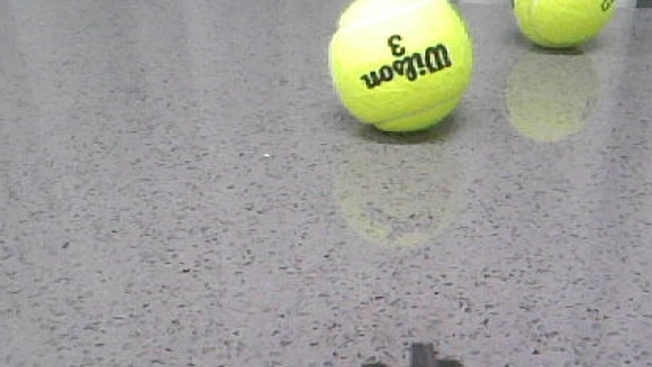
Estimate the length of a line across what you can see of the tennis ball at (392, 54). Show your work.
Actual span ≈ 6.5 cm
Edge pixels: (339, 28), (463, 90)
Span in pixels = √((463 − 339)² + (90 − 28)²) = 139 px
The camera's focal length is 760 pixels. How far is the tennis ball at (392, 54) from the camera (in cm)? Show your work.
Depth = focal length × actual span / span in pixels = 760 × 6.5 / 139 = 35.5 cm
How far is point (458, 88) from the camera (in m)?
0.363
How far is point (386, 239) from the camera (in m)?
0.286
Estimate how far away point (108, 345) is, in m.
0.228
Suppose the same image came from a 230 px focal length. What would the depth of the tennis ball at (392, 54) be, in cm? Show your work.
Depth = focal length × actual span / span in pixels = 230 × 6.5 / 139 = 10.8 cm
